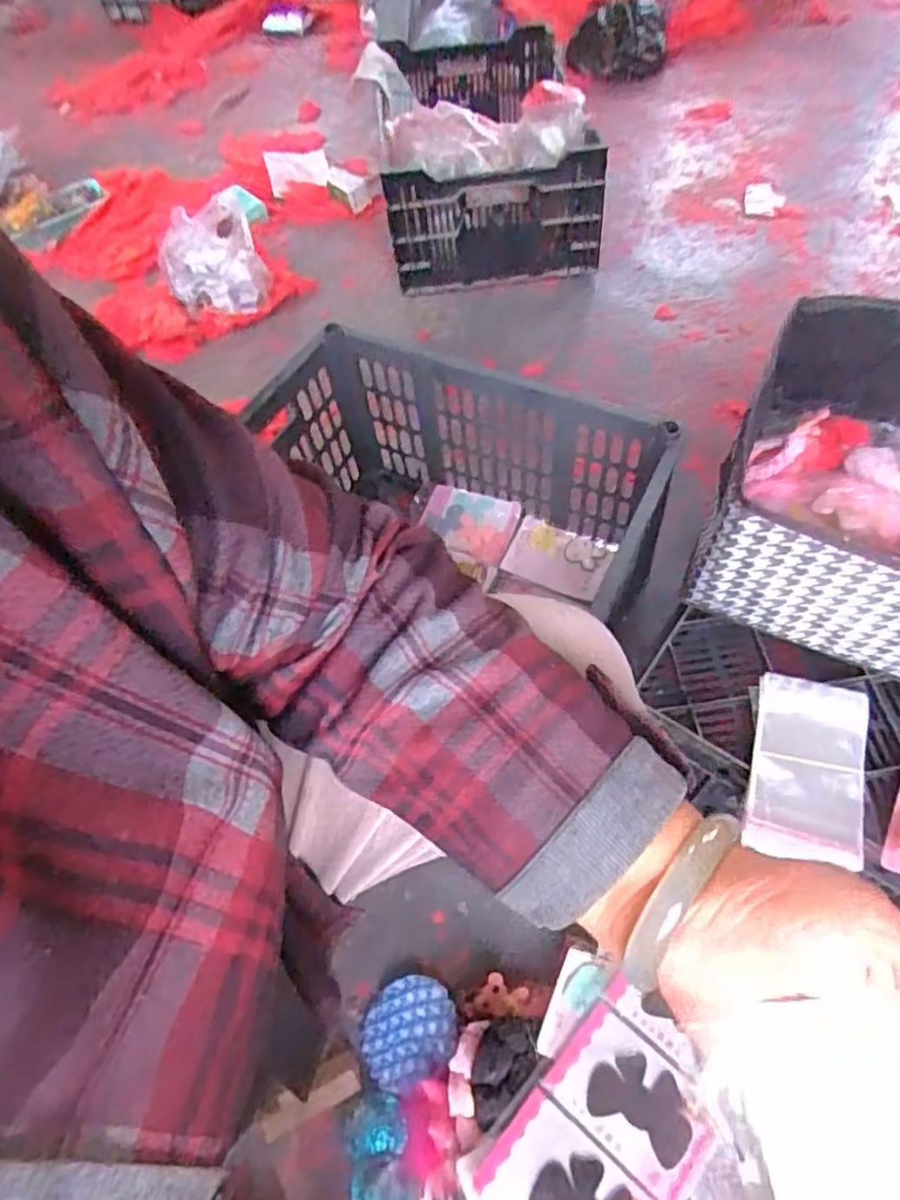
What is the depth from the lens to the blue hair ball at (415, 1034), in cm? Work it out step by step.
Opposite edges: (403, 975), (403, 1095)
True size across the line of sight ≈ 11.7 cm
Size in the image = 1095 - 975 = 120 px
Focal length ≈ 670 px
Depth = focal length · true size / size in the image = 670 · 11.7 / 120 = 65.3 cm
